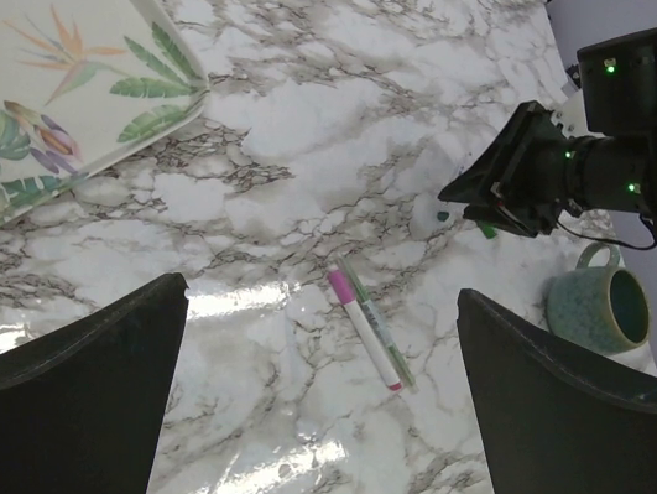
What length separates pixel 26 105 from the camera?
0.338 metres

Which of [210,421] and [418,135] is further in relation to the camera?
[418,135]

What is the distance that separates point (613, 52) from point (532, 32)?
0.510 metres

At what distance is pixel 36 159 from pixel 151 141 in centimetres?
7.8

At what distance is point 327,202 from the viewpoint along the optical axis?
46.3 cm

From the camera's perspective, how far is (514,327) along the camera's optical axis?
10.6 cm

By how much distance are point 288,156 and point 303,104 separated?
62 millimetres

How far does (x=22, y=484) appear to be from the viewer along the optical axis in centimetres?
7.6

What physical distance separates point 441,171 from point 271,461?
0.358 meters

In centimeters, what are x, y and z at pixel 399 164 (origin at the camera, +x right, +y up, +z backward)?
(7.7, 9.0, -52.5)

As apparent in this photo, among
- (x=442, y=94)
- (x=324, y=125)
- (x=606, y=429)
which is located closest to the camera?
(x=606, y=429)

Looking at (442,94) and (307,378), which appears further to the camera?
(442,94)

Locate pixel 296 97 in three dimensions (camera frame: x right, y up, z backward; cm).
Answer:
(-3.1, 14.7, -47.3)

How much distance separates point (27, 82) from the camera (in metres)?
0.342

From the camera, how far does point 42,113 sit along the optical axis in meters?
0.343

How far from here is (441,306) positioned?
0.508m

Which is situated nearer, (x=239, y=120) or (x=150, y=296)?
(x=150, y=296)

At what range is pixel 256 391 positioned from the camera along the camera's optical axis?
383 millimetres

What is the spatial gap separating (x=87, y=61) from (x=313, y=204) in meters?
0.216

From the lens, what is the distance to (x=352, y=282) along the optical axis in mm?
453

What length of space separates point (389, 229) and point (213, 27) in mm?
254

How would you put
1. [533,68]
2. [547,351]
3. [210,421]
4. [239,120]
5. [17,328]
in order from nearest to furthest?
[547,351], [17,328], [210,421], [239,120], [533,68]

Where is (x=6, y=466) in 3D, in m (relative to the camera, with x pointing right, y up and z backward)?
(-0.048, -0.032, -0.073)
